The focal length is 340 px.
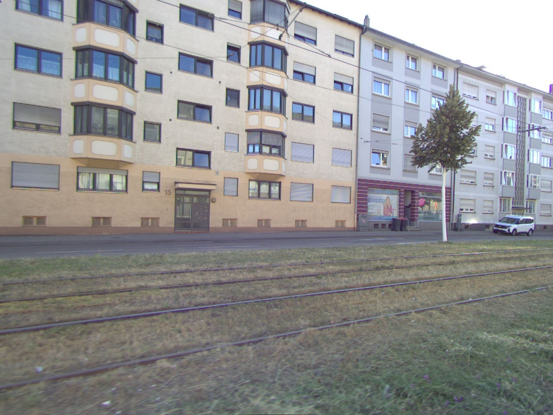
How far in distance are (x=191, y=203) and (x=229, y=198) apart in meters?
2.44

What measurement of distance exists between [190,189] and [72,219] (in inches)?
251

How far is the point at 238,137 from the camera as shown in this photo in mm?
22239

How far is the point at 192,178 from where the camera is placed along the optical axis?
2056cm

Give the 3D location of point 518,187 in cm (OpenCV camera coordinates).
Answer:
(2759, -219, 3862)

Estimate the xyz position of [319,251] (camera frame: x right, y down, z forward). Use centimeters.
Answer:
(146, 143, 1142)

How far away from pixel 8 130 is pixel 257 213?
13.9 metres

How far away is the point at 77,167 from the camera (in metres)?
18.2

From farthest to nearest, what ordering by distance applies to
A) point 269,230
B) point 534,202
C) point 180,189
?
1. point 534,202
2. point 269,230
3. point 180,189

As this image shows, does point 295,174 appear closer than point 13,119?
No

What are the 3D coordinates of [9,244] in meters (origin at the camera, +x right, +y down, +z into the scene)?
(-9.91, 1.32, 12.64)

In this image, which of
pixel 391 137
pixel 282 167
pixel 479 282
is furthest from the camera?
pixel 391 137

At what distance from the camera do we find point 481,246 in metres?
15.4

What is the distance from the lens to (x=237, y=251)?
10997 millimetres

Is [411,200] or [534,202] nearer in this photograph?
[411,200]

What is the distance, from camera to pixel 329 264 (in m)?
9.15

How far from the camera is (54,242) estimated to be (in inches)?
538

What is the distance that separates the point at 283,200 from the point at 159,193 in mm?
8361

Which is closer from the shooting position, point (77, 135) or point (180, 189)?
point (77, 135)

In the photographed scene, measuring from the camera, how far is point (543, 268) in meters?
9.63

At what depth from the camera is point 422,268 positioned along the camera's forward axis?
8806mm

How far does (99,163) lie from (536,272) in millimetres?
19333

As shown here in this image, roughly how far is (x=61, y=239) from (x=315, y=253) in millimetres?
11621
